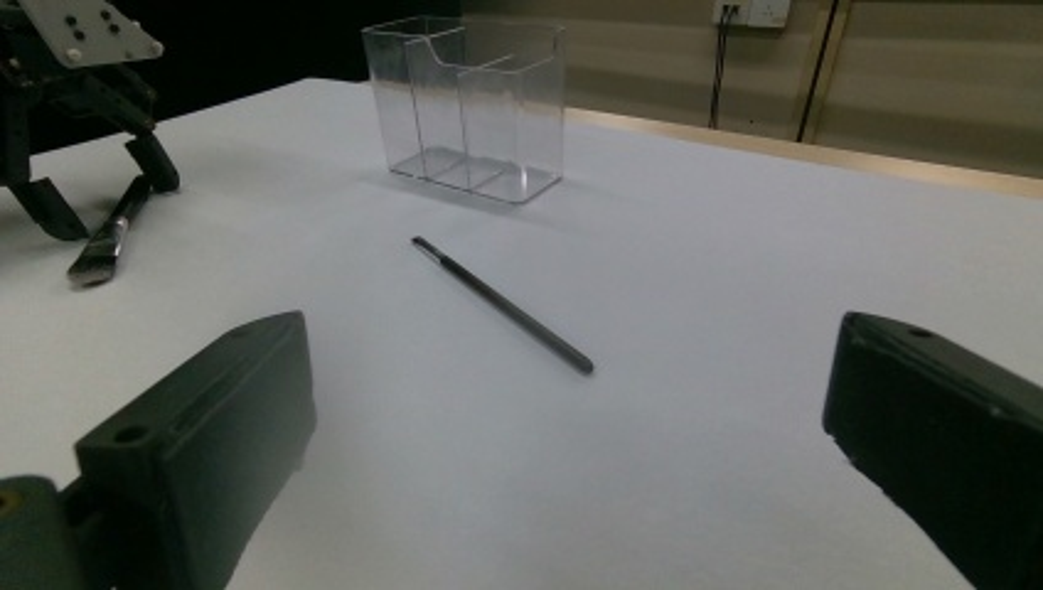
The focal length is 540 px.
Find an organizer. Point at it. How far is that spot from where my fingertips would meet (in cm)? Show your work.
Where the fingertips would meet: pixel (563, 325), depth ≈ 11.2 cm
Organizer: pixel (466, 72), depth ≈ 31.8 cm
Ahead = object depth − fingertip depth = 31.8 − 11.2 = 20.6 cm
Right of the fingertips ≈ -4.1 cm
Down from the fingertips ≈ -13.9 cm
Total distance = √(ahead² + right² + down²) = √(20.6² + (-4.1)² + (-13.9)²) = 25.2 cm
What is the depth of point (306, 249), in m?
0.318
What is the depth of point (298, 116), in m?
0.541
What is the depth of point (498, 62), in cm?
36.2
